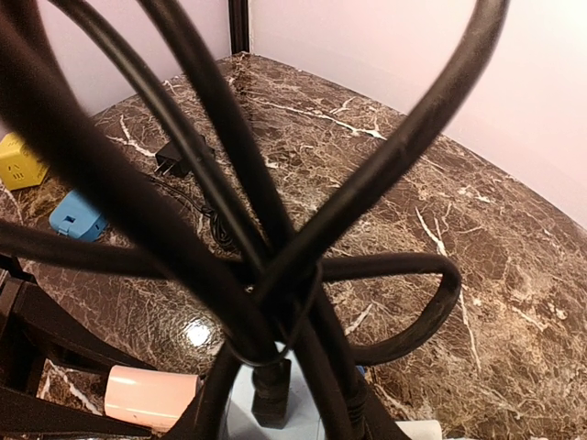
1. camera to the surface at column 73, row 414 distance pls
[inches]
~3.8in.
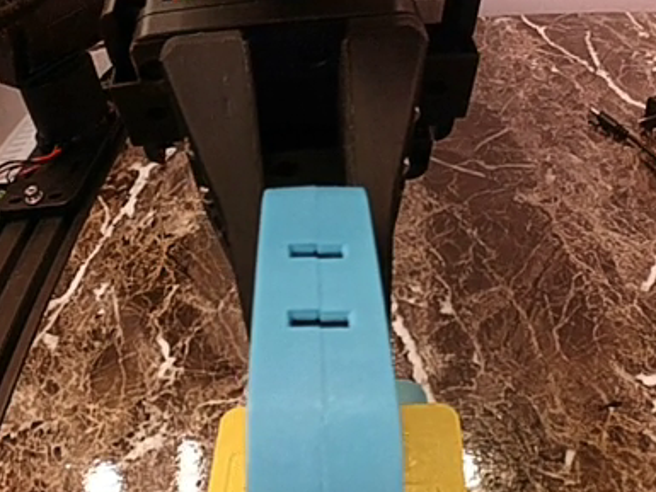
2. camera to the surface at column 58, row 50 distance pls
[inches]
~14.4in.
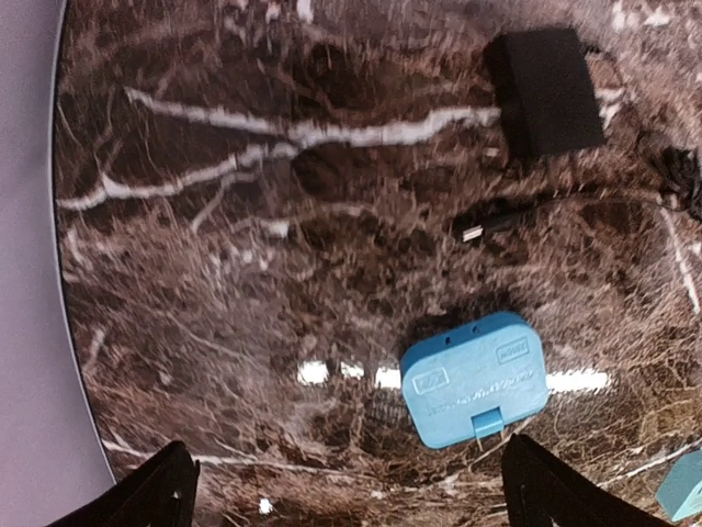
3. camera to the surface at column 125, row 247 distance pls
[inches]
~6.5in.
